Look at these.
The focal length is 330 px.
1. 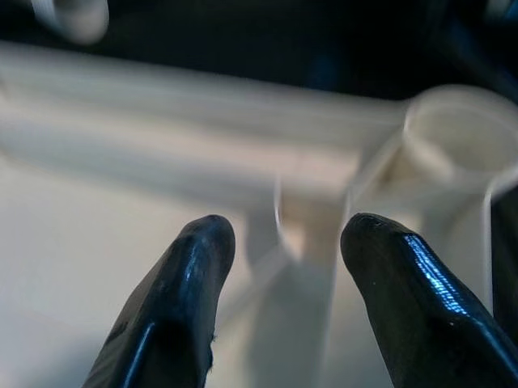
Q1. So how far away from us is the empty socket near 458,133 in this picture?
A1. 14.2 cm

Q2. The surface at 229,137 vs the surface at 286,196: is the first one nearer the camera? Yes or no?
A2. no

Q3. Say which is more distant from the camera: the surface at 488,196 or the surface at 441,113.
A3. the surface at 441,113

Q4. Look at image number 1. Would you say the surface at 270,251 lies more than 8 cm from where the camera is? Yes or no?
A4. yes

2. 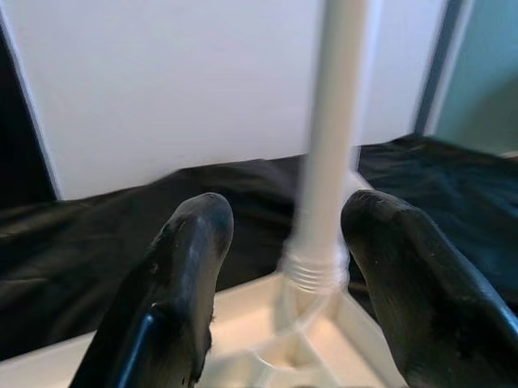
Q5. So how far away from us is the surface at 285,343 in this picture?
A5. 20.1 cm

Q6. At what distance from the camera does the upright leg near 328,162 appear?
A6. 21.3 cm

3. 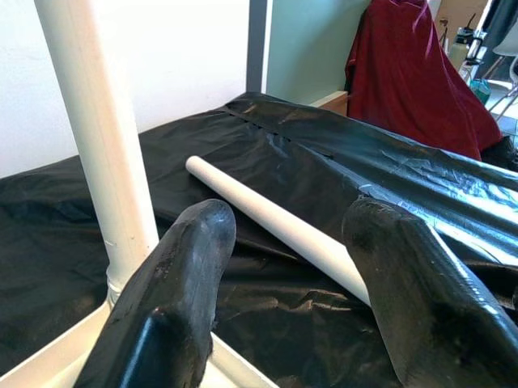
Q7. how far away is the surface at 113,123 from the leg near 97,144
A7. 1.5 cm

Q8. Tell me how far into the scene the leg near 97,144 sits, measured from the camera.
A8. 17.1 cm

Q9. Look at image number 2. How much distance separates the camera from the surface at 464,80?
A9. 79.5 cm

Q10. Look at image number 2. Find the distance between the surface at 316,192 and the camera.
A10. 22.4 cm

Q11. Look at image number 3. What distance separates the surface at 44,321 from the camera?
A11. 25.2 cm

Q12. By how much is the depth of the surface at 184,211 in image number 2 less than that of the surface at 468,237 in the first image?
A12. 4.1 cm

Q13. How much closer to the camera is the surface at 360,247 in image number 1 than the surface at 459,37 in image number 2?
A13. 64.6 cm

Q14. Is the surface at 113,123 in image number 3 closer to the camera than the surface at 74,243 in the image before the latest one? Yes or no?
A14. yes

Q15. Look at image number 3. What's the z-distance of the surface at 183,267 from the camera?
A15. 6.5 cm

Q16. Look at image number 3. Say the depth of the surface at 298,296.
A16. 29.0 cm

